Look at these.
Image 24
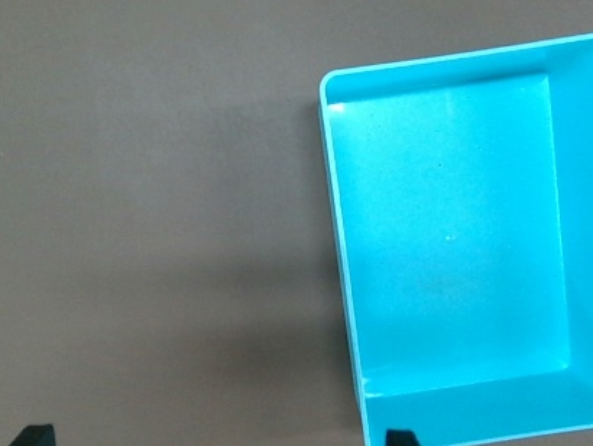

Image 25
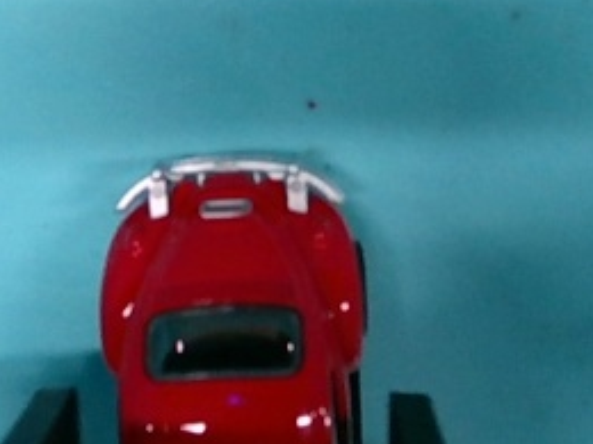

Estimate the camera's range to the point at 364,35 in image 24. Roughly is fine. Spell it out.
fifty-four centimetres
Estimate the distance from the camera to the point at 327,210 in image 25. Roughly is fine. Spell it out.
sixteen centimetres
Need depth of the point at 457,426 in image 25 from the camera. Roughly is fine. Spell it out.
eighteen centimetres
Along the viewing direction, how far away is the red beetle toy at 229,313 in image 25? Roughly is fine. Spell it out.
fourteen centimetres
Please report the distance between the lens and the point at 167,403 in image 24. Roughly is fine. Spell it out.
fifty-five centimetres
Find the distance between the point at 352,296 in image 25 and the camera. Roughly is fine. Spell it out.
fifteen centimetres
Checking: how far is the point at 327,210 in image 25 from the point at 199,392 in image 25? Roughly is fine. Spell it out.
four centimetres
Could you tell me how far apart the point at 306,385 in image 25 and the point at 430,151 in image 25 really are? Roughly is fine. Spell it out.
five centimetres
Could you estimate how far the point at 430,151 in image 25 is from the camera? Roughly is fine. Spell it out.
seventeen centimetres
